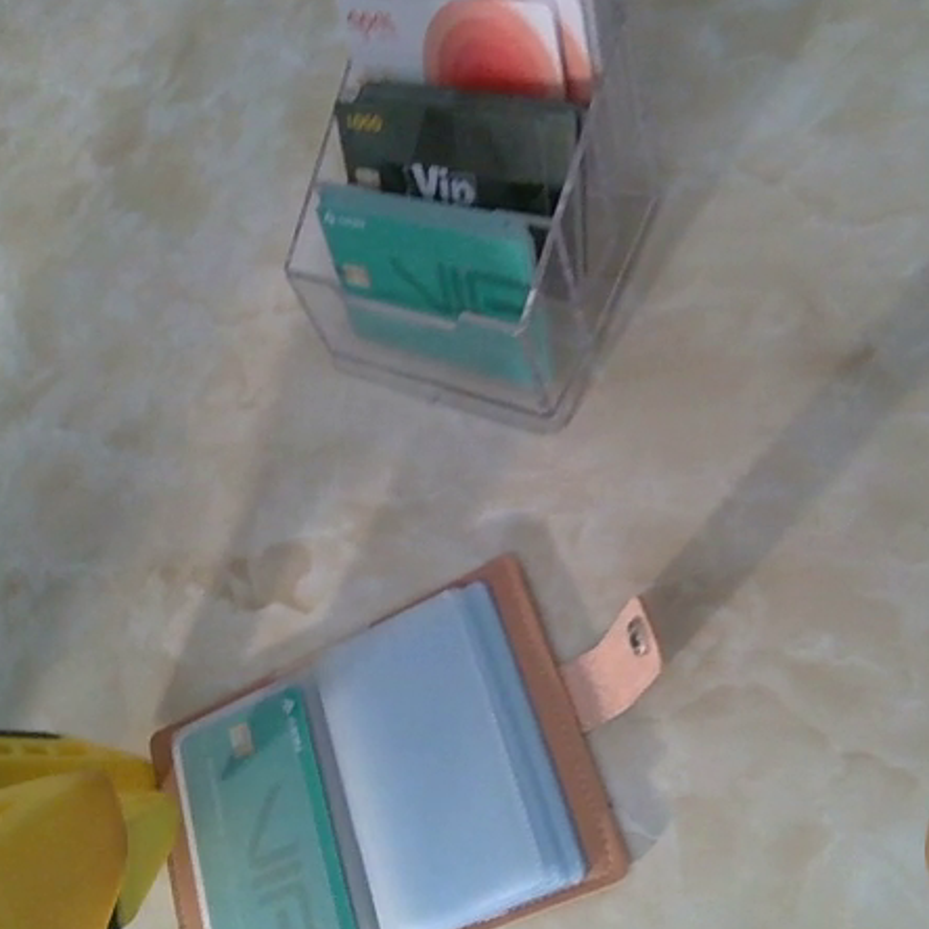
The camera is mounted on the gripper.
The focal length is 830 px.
Q: The holder at pixel (419, 800) is how far from the camera? [inches] Digits only.
A: 10.1
Q: The holder at pixel (419, 800), relative to the gripper: left side or right side?
A: left
Q: Does the green card at pixel (429, 287) lie closer than 10 inches to the tips of the claw? True or false?
A: true
